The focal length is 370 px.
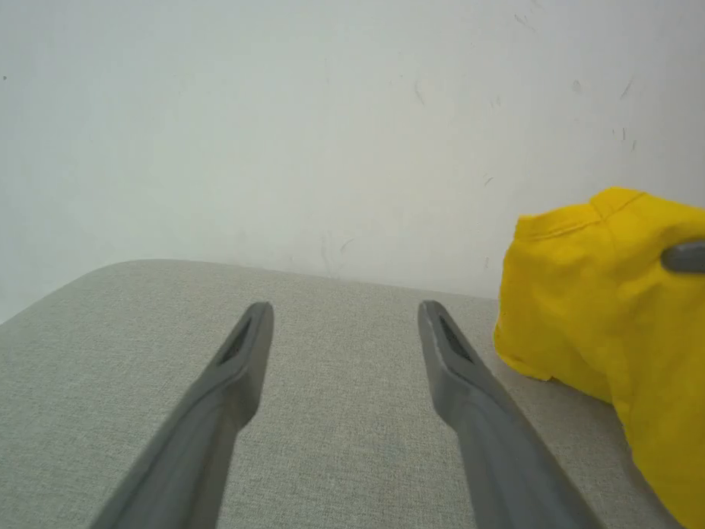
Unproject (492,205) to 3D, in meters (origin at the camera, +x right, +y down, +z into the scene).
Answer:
(0.205, -0.086, 0.546)

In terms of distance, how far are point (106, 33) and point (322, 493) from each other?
2.080 feet

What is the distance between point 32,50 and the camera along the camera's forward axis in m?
0.531

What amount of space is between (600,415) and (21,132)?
85.5 cm

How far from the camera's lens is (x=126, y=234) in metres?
0.656

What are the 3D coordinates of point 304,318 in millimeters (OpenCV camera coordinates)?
(-47, 54, 373)

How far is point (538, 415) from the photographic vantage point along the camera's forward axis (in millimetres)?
271

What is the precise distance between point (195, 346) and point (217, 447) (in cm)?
28.0

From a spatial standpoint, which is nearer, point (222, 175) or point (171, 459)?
point (171, 459)

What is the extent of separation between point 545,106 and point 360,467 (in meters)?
0.483

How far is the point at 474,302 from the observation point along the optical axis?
17.28 inches

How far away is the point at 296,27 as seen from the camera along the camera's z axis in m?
0.479

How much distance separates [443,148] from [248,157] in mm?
287

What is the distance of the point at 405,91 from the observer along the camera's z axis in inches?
19.51

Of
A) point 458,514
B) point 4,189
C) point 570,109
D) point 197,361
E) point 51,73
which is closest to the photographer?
point 458,514

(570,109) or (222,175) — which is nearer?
(570,109)

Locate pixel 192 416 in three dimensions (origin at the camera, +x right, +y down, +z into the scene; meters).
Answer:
(-0.030, 0.028, 0.069)

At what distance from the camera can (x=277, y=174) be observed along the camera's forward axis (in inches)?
22.49

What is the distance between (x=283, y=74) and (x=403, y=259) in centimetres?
32.3

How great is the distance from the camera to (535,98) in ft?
1.561

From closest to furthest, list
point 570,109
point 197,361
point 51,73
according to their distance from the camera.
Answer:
point 197,361
point 570,109
point 51,73

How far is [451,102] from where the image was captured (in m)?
0.493

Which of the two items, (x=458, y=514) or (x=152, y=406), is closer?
(x=458, y=514)
